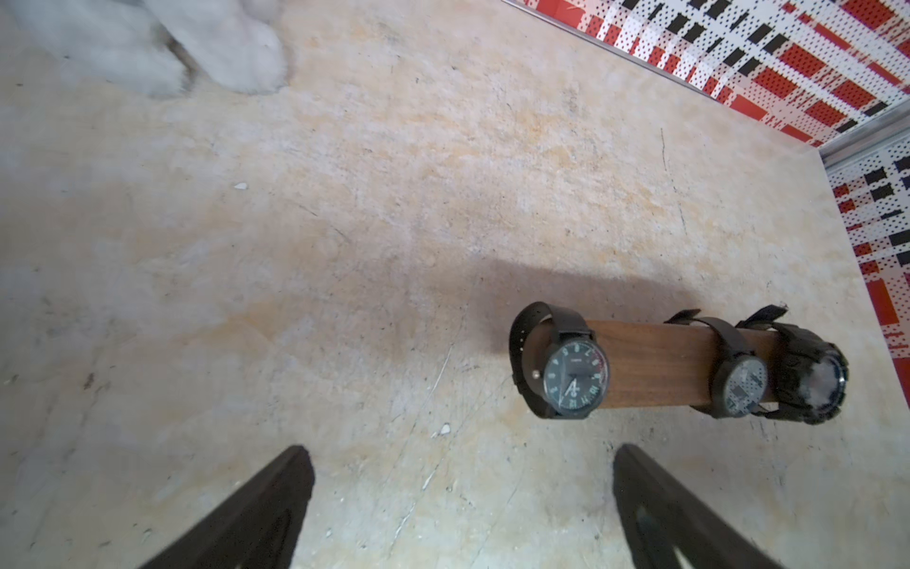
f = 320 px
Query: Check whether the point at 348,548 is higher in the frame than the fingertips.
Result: No.
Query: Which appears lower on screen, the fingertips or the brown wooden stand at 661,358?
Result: The fingertips are lower in the camera image.
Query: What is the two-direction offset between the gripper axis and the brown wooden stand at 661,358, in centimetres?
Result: Go 12.5 cm right and 4.1 cm down.
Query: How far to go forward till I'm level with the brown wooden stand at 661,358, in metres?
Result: 0.094 m or so.
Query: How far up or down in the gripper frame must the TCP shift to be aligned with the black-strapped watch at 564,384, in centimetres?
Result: It's 3.5 cm down.
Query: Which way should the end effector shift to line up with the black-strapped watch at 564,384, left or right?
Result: Right, judging by the image.
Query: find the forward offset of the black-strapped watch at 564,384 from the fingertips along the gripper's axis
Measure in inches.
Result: 2.6 in more.
